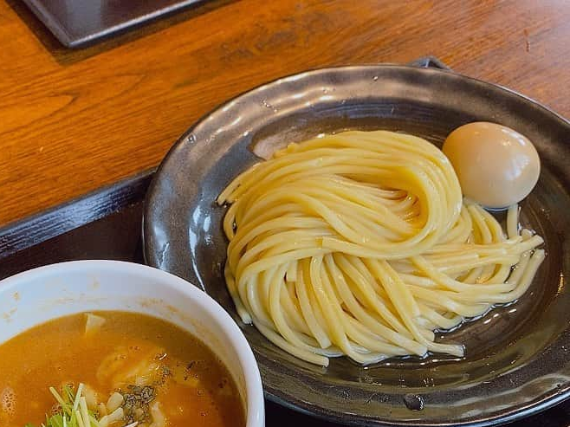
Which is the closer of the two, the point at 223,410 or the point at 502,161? point at 223,410
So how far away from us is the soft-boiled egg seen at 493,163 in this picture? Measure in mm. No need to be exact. 582
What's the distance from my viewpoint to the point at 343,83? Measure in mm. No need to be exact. 645
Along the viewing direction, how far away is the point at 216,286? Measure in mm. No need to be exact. 566
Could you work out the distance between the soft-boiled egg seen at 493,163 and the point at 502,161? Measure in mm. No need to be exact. 5
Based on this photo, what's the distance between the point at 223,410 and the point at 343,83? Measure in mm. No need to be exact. 298
